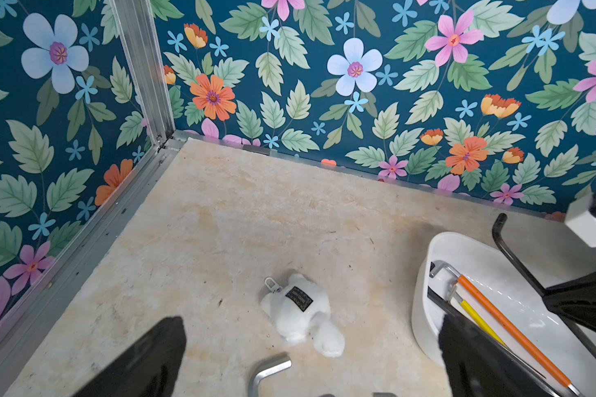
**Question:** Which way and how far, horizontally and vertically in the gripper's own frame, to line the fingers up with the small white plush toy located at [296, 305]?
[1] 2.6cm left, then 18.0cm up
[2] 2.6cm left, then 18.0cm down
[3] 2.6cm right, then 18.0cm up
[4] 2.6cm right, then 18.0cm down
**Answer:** 2

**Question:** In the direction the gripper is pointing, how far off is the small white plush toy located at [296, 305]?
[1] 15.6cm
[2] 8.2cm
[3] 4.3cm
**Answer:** 1

